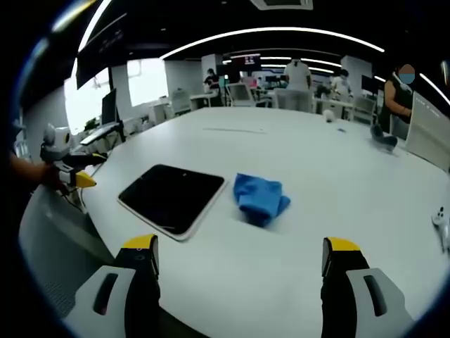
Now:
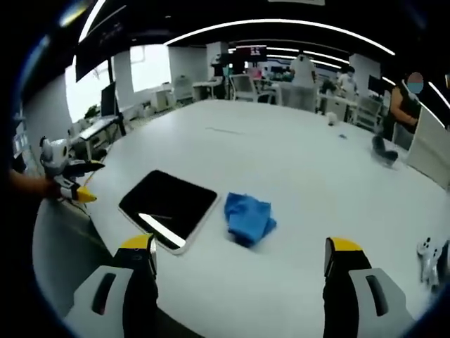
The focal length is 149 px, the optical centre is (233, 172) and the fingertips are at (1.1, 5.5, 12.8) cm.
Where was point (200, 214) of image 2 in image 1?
[206, 199]
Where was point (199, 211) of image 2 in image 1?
[205, 196]
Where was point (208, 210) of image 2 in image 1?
[215, 195]
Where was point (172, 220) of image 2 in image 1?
[176, 206]
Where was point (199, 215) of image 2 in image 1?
[205, 200]
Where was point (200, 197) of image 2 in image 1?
[207, 183]
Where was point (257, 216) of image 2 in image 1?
[269, 194]
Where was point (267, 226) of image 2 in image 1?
[280, 204]
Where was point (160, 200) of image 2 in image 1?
[163, 189]
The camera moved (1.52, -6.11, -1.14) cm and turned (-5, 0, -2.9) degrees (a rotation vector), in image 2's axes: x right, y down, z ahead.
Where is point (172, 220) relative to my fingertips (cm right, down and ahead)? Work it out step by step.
In image 1: (176, 206)
Lens distortion: too large to triangulate
Depth ≈ 26.9 cm
Right of the camera ≈ -12.3 cm
Down from the camera ≈ 9.5 cm
From the fingertips = (right, down, depth) − fingertips = (-12.3, 9.5, 26.9) − (1.1, 5.5, 12.8) = (-13.4, 4.0, 14.1) cm
Would closing now pinch that exact spot? no
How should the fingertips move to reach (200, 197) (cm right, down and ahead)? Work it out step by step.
In image 1: (207, 183)
Lens distortion: small
Corrected for the turn = (207, 183) rotated by (5, 0, 2.9) degrees = (207, 169)
Parallax in y = 169 − 197 = -28 px
Pixels from centre = 169 − 172 = -3 px
Depth = (focal length × move down − pixels from centre × move ahead) ÷ parallax = (149 × (-6.11) − (-3) × (-1.14)) ÷ (-28) = (-910.39 − 3.42) ÷ (-28) = -913.81 ÷ (-28) = 32.6 cm
Right of the camera ≈ -7.5 cm
Down from the camera ≈ 5.6 cm
From the fingertips = (right, down, depth) − fingertips = (-7.5, 5.6, 32.6) − (1.1, 5.5, 12.8) = (-8.6, 0.1, 19.8) cm
Would closing now pinch that exact spot? no
